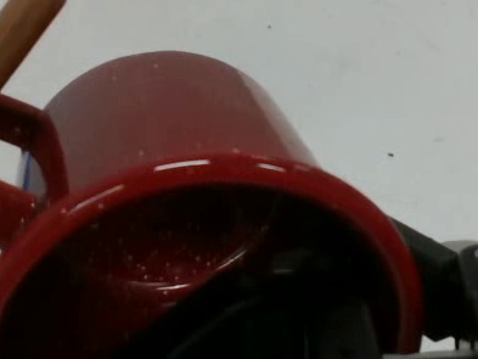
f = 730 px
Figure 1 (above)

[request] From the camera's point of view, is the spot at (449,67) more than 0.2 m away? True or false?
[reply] true
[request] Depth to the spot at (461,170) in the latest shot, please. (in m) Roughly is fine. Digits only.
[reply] 0.43
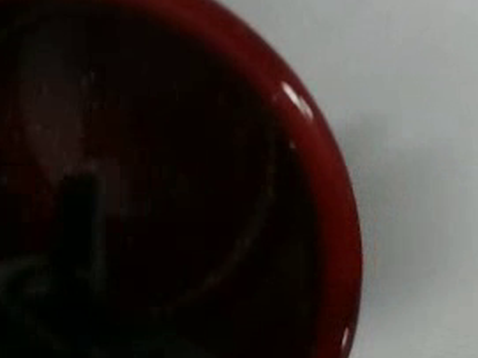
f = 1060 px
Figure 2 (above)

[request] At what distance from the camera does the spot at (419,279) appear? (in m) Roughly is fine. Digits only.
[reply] 0.27
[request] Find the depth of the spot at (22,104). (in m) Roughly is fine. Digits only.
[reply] 0.24
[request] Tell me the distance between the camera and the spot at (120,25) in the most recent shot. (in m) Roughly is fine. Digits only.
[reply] 0.23
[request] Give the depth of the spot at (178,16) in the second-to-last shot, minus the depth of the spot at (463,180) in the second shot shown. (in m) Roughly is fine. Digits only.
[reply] 0.27
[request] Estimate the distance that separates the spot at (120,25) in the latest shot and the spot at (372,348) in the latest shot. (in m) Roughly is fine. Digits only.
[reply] 0.10
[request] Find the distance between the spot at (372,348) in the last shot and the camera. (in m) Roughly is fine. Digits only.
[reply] 0.28
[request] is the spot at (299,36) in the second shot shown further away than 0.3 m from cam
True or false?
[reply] false
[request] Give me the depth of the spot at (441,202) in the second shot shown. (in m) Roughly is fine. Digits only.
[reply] 0.27
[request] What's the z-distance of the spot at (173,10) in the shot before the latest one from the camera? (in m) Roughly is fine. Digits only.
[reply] 0.54
